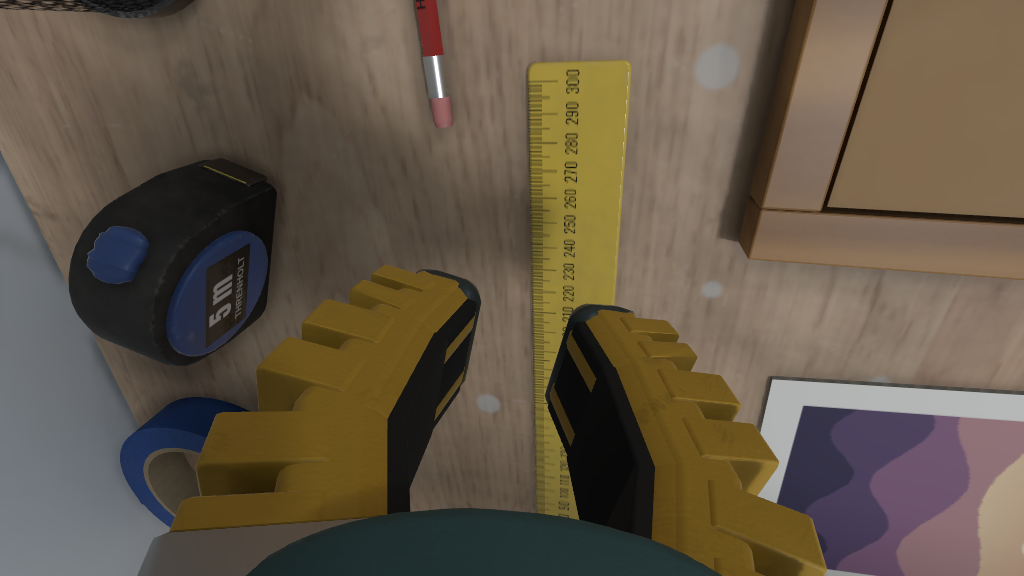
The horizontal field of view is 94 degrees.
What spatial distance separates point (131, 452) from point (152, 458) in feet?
0.045

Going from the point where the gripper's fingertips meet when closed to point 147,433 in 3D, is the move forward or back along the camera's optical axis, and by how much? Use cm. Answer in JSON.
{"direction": "forward", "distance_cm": 14.6}

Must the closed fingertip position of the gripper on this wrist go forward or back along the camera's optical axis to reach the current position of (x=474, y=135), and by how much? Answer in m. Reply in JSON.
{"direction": "forward", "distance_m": 0.059}

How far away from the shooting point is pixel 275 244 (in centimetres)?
21.7

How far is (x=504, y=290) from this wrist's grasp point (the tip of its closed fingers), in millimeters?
90

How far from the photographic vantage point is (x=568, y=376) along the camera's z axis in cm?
11.5

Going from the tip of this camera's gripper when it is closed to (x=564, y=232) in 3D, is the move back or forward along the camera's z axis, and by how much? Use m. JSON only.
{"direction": "forward", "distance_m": 0.067}

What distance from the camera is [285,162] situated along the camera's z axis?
196 millimetres

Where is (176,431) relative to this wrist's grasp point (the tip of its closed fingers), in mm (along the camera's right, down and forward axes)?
(-181, 58, 140)

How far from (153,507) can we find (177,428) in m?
0.089

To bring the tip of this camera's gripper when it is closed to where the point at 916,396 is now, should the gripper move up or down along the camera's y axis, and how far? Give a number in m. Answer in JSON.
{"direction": "down", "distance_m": 0.024}

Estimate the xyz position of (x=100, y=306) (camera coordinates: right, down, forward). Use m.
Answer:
(-0.138, 0.006, 0.160)

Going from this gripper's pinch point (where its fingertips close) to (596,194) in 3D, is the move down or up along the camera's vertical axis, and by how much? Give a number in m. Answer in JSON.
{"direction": "up", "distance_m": 0.053}

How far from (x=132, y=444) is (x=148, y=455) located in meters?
0.010

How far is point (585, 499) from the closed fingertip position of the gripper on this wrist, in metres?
0.034

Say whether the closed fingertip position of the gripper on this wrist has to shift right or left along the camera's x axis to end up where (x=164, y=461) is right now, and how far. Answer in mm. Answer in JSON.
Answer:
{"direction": "left", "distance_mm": 215}

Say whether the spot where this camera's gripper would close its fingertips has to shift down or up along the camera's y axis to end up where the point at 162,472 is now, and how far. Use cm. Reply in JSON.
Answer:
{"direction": "down", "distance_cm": 9.5}

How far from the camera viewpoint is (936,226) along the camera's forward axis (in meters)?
0.145

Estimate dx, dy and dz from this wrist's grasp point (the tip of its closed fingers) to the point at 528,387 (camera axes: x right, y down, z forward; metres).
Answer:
(0.007, 0.029, 0.110)

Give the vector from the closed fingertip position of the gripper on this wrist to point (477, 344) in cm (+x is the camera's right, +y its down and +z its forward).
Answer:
(-1.6, 0.7, 10.4)
